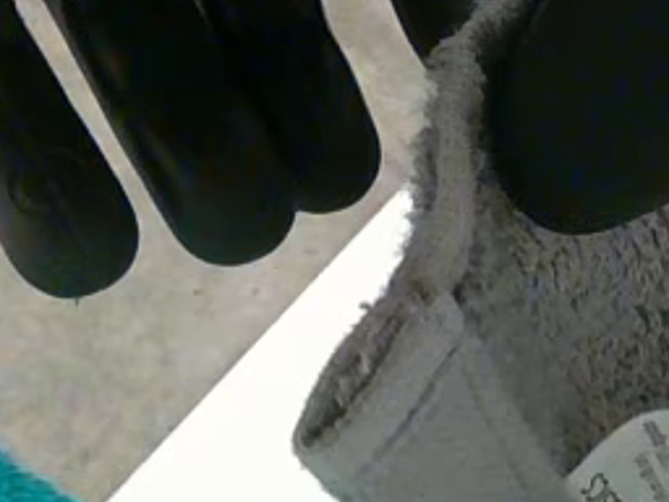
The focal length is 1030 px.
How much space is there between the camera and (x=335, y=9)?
660 mm

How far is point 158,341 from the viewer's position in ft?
2.097

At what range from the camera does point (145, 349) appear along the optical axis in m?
0.637

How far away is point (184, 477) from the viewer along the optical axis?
54.7 centimetres

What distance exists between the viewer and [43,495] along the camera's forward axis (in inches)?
7.82

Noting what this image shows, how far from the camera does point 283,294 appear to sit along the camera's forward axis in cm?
65.9

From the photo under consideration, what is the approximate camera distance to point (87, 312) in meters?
0.626

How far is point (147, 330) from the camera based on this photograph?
63.7cm

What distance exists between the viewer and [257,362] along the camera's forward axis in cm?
61.3

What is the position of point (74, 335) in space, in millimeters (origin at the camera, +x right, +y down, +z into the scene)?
(-158, 52, 625)
